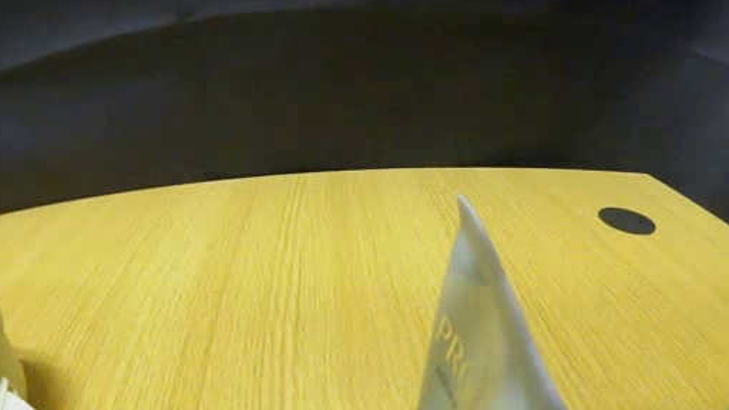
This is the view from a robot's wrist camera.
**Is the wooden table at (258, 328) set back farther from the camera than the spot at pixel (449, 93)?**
No

